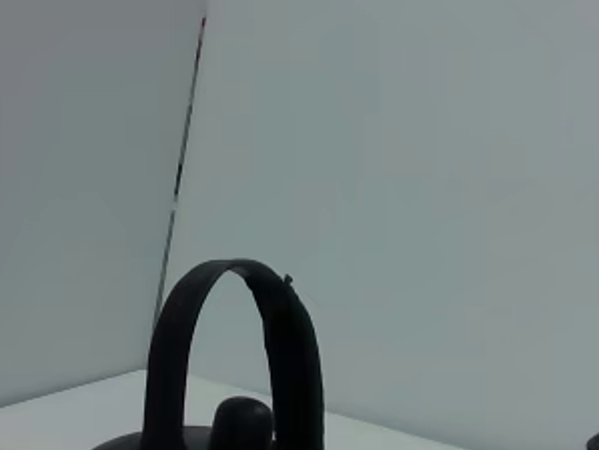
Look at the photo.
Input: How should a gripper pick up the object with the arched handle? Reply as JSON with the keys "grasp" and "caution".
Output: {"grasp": "close on the top of the arched handle and lift straight up", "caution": "keep it level in case it holds liquid or has a loose lid"}
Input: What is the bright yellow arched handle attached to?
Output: The handle is black, on a dark pot-like object.
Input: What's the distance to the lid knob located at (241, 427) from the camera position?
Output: 40.4cm
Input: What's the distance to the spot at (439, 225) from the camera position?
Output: 85.0cm
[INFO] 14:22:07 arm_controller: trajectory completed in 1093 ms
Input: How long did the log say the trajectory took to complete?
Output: The log says the trajectory took 1093 ms to complete.
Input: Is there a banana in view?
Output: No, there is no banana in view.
